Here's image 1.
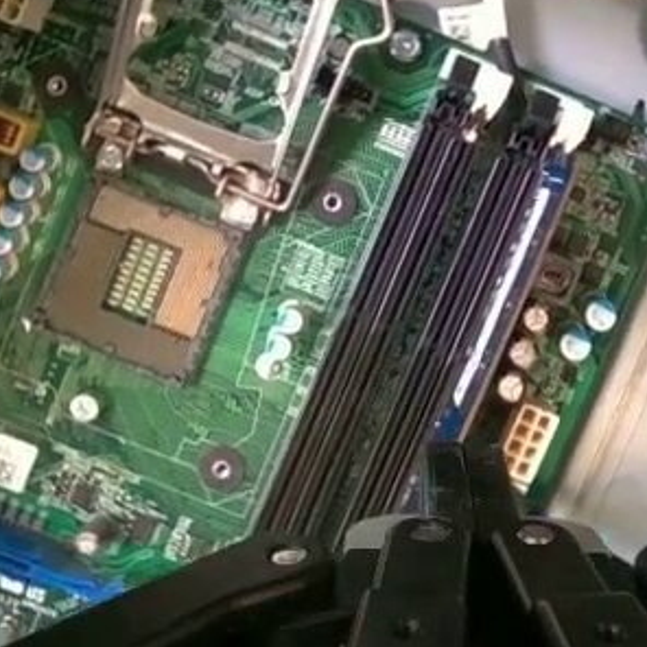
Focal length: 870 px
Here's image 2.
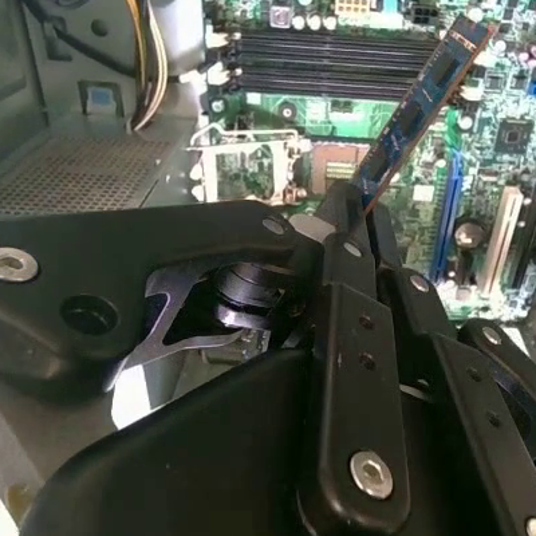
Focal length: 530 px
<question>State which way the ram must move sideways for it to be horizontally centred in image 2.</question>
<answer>left</answer>
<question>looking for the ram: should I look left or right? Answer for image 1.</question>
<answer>right</answer>
